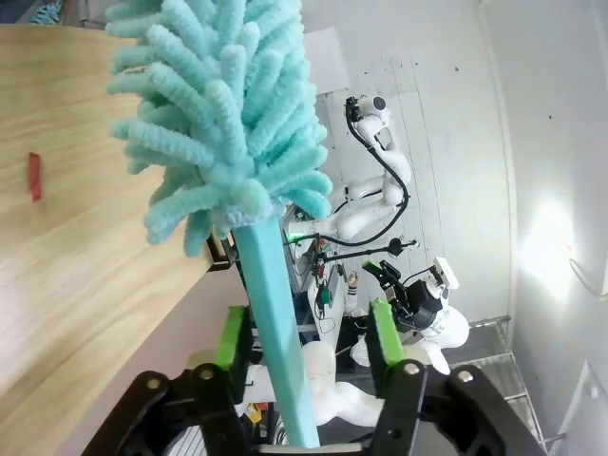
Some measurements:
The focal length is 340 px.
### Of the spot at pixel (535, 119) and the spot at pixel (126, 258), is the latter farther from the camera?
no

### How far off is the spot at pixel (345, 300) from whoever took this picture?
9.5 ft or so.

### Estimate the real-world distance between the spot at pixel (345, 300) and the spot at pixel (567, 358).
Just about 6.6 ft.

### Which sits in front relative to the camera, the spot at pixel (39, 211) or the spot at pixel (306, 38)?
The spot at pixel (39, 211) is nearer the lens.

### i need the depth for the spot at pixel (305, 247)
Somewhere near 6.7 ft.

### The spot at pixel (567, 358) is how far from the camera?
Approximately 6.9 ft.

